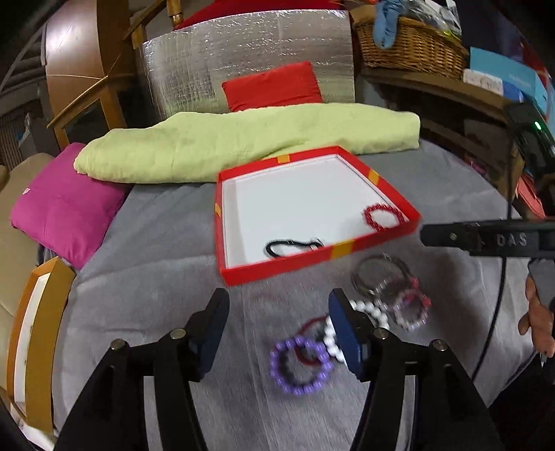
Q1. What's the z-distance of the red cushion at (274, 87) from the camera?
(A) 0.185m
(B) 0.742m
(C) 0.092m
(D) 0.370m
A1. B

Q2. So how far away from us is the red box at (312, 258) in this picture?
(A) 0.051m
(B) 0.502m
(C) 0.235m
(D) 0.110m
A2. C

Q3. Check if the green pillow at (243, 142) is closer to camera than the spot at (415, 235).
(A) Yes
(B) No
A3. B

